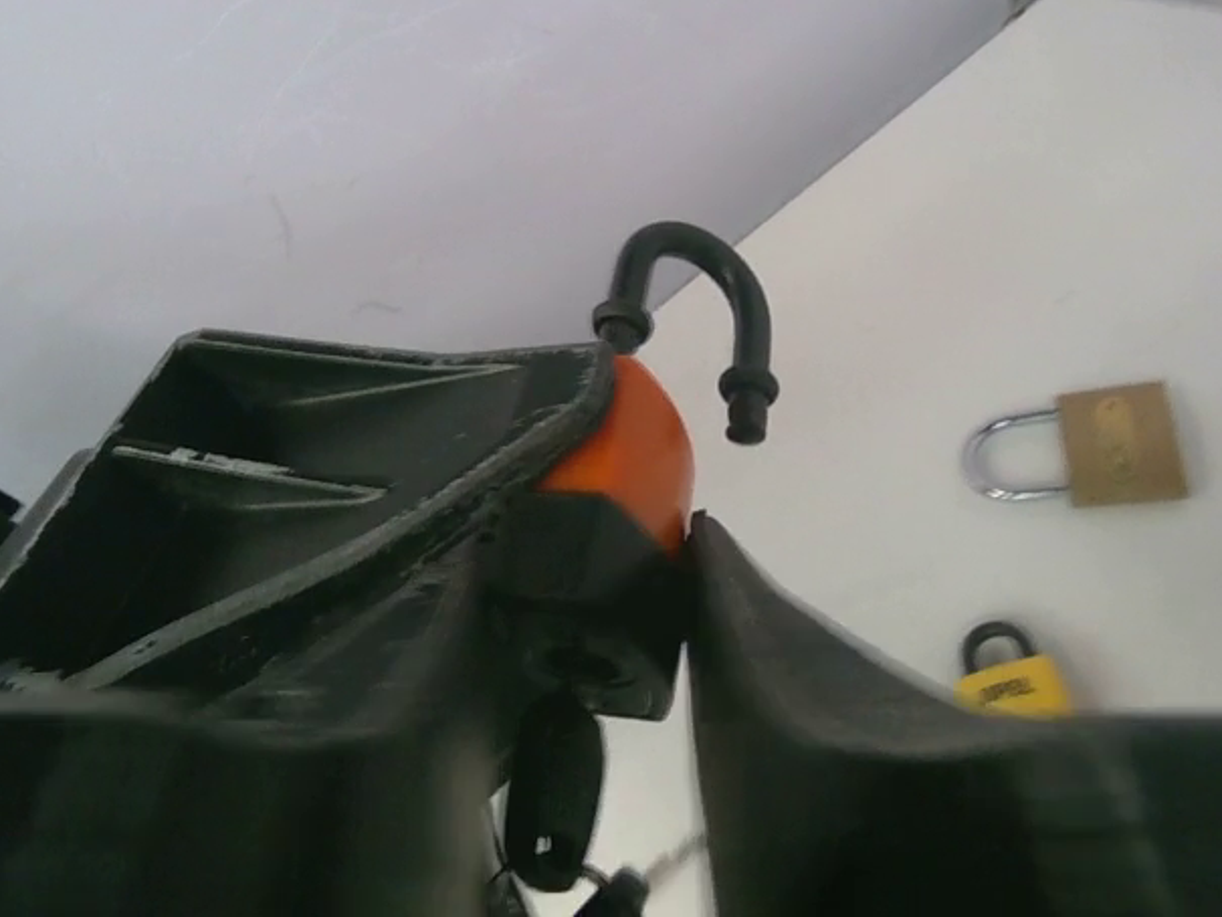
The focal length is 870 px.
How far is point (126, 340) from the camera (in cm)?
59.8
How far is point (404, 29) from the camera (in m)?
0.571
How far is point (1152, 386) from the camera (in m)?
0.440
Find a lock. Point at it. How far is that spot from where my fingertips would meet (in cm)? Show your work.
Where the fingertips would meet: pixel (595, 531), depth ≈ 14.9 cm
Lock: pixel (1016, 685), depth ≈ 37.6 cm
Forward = object depth − fingertip depth = 37.6 − 14.9 = 22.7 cm
Right of the fingertips ≈ 18.0 cm
Down from the fingertips ≈ 9.3 cm
Straight-line distance = √(forward² + right² + down²) = √(22.7² + 18.0² + 9.3²) = 30.4 cm
